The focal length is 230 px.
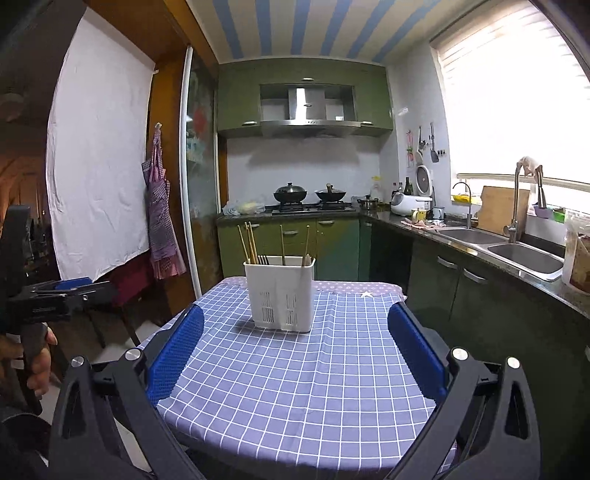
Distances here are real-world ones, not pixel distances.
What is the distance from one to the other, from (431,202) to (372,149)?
3.726ft

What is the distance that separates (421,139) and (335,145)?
3.261ft

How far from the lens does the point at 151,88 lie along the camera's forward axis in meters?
1.144

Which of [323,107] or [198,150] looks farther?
[323,107]

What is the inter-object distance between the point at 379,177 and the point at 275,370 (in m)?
2.473

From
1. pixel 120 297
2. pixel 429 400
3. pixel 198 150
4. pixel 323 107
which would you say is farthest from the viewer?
pixel 323 107

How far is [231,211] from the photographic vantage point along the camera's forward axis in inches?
84.52

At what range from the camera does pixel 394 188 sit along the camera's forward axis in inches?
82.95

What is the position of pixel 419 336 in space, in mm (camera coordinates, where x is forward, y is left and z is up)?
(80, -54, -39)

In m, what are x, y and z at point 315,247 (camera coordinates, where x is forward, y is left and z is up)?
(2.036, -0.204, -0.030)

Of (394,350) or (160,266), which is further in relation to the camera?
(160,266)

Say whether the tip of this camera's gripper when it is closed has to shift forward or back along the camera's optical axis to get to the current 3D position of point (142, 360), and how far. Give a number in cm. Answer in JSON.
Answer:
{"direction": "back", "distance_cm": 6.6}

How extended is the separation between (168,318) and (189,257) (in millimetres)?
644

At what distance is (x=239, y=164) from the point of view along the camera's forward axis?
7.712 ft

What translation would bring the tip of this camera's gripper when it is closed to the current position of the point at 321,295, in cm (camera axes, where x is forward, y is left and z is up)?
(52.5, -8.2, -11.4)

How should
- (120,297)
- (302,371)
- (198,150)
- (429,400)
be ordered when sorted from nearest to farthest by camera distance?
1. (429,400)
2. (302,371)
3. (120,297)
4. (198,150)

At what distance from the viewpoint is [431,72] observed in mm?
1218

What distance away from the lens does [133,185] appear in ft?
3.758

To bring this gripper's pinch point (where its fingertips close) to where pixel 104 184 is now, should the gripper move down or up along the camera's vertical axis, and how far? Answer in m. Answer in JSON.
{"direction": "up", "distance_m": 0.348}

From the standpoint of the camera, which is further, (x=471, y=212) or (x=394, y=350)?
(x=471, y=212)

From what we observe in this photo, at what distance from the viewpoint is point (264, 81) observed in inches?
70.52

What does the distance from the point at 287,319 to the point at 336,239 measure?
161.3 centimetres

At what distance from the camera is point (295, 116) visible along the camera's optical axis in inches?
78.58

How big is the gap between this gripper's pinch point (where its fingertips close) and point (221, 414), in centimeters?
28.0

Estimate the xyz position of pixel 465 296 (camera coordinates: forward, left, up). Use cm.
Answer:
(68.4, -67.6, -20.7)

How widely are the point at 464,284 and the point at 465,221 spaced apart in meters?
0.772

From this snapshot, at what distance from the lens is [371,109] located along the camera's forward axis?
1.898 m
